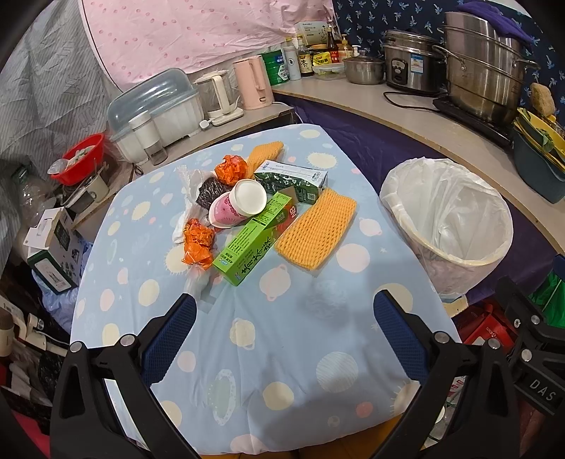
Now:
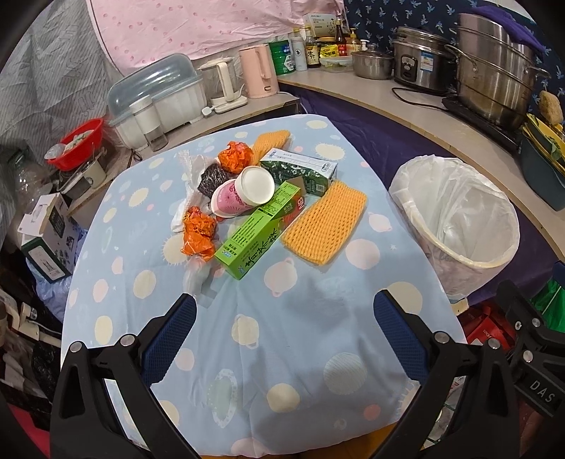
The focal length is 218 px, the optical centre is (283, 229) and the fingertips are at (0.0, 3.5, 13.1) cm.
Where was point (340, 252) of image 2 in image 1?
[330, 257]
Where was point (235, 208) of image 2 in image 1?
[230, 219]
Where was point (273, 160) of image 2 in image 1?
[266, 172]
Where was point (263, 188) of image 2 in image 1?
[256, 200]
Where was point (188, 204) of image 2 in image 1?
[187, 217]
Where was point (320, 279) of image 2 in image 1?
[312, 283]
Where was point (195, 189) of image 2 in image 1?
[193, 202]
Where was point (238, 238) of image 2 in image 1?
[234, 247]
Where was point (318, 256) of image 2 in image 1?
[308, 262]
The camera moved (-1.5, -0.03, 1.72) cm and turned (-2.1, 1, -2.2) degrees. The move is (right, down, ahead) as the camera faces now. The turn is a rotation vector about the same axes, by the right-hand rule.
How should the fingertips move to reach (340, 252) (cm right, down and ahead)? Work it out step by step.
Same point in image 1: (330, 257)
Lens distortion: small
Without the rotation = (330, 257) rotated by (2.1, -1, 2.2) degrees = (325, 251)
Shift in x = 325 - 340 = -15 px
Pixels from centre = 325 - 283 = 42 px
Depth = (focal length * move right - pixels from centre * move ahead) / shift = (218 * (-1.5) - 42 * 1.72) / (-15) = (-327 - 72.24) / (-15) = -399.24 / (-15) = 26.6 cm
Right of the camera ≈ 7.1 cm
Down from the camera ≈ 3.0 cm
From the fingertips = (right, down, depth) - fingertips = (7.1, 3.0, 26.6) - (0.0, 3.5, 13.1) = (7.1, -0.5, 13.5) cm
Is that point where the fingertips would close? no
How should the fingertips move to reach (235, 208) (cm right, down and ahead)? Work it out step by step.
Same point in image 1: (230, 219)
Lens distortion: small
Without the rotation = (230, 219) rotated by (2.1, -1, 2.2) degrees = (226, 209)
Shift in x = 226 - 235 = -9 px, too small to triangulate
Estimated depth ≈ 29.2 cm
Right of the camera ≈ -6.6 cm
Down from the camera ≈ -2.8 cm
From the fingertips = (right, down, depth) - fingertips = (-6.6, -2.8, 29.2) - (0.0, 3.5, 13.1) = (-6.6, -6.3, 16.1) cm
Is that point where the fingertips would close? no
